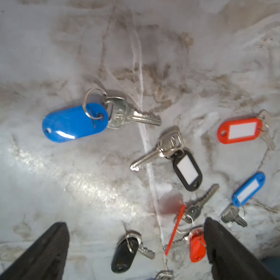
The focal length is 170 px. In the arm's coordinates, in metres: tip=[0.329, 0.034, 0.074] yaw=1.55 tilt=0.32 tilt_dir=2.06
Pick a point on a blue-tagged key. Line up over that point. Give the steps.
Blue-tagged key: pixel (74, 123)
Where the gripper would land: (117, 169)
Gap right in the image ≈ -0.031 m
Gap up in the image ≈ 0.045 m
Image right, in the arm's axes = (cos(yaw), sin(yaw)) = (cos(1.55), sin(1.55)) = (0.021, 1.000)
Image up, in the arm's axes = (-sin(yaw), cos(yaw)) = (-1.000, 0.021)
Move = gap right × image right + gap up × image up = -0.031 × (0.021, 1.000) + 0.045 × (-1.000, 0.021) = (-0.046, -0.030) m
New position = tip + move = (0.329, 0.034) + (-0.046, -0.030) = (0.283, 0.004) m
Length of the move = √((-0.046)² + (-0.030)²) = 0.055 m
Lined up before moving (within 0.02 m)? 0.055 ≥ 0.02, so no
